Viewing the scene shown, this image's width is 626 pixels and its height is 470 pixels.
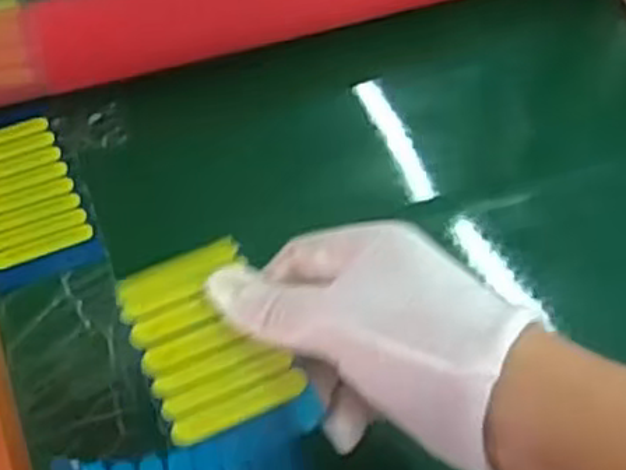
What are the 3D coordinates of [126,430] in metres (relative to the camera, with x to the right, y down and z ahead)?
(-0.082, 0.085, 0.394)

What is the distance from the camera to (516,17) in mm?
667

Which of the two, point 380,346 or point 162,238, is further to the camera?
point 162,238

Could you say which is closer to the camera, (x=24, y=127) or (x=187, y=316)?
(x=187, y=316)

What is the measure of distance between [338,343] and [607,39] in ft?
1.379

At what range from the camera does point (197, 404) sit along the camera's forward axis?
1.087ft

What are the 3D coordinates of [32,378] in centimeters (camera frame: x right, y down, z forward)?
(-12.6, 6.4, 40.7)

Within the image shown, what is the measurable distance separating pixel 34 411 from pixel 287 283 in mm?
133

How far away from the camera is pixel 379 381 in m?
0.306

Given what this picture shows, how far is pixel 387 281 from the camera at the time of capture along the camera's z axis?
1.055 ft

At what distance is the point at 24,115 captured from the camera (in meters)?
0.511

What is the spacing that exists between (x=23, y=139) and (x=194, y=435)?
0.247 metres

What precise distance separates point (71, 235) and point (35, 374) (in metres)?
0.082

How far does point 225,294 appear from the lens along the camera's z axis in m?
0.352

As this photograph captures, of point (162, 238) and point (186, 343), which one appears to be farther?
point (162, 238)

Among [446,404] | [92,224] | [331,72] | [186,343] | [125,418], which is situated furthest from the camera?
[331,72]

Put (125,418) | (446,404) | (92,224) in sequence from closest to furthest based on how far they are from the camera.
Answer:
1. (446,404)
2. (125,418)
3. (92,224)

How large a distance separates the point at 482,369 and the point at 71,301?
0.224 meters

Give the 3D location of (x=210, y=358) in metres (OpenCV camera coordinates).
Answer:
(-0.039, 0.047, 0.345)

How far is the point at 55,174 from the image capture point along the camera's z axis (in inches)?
19.23

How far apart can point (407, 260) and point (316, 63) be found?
0.401m

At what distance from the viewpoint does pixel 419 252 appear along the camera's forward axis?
0.335 m

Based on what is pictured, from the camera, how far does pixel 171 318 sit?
354mm
